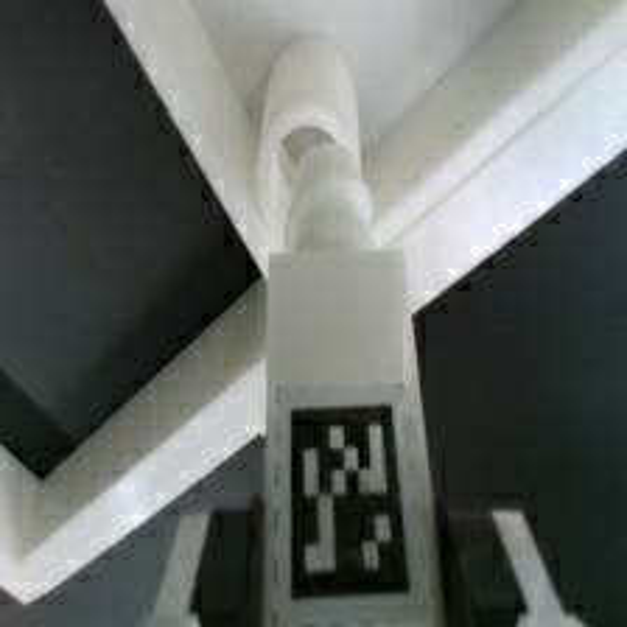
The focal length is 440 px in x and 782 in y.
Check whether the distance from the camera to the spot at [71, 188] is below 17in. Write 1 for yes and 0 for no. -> 1
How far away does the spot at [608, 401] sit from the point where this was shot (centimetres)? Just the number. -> 22.6
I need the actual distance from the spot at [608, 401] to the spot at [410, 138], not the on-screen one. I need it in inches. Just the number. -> 6.0
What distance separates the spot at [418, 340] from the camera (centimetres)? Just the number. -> 21.0
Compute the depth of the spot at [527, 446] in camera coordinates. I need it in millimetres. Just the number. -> 241
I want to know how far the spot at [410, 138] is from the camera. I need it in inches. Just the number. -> 5.9
